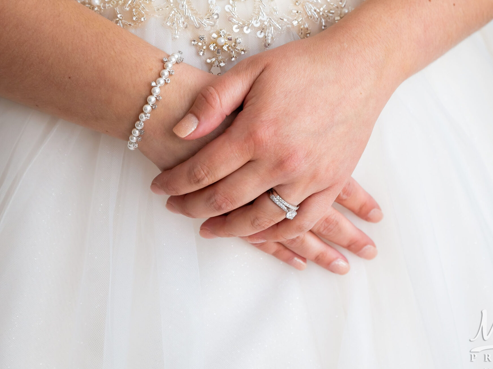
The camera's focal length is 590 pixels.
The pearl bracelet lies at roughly 314 millimeters from the camera.
